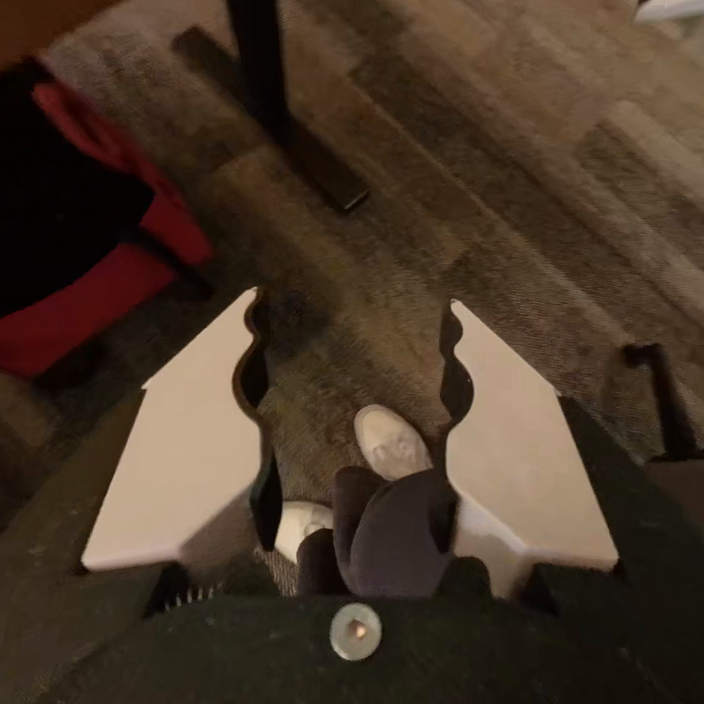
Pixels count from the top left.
Prompt: What's the camera depth reading for the point at (614, 284)? Answer in metres.
Response: 0.928

Prompt: What's the camera depth reading for the point at (164, 136)? Answer in metres.
Response: 0.927

Prompt: Check if the point at (158, 478) is closer to camera than the point at (376, 60). Return a boolean.
Response: true

Prompt: How far back from the lens is the point at (518, 237)? Answer in metres.
Response: 0.938

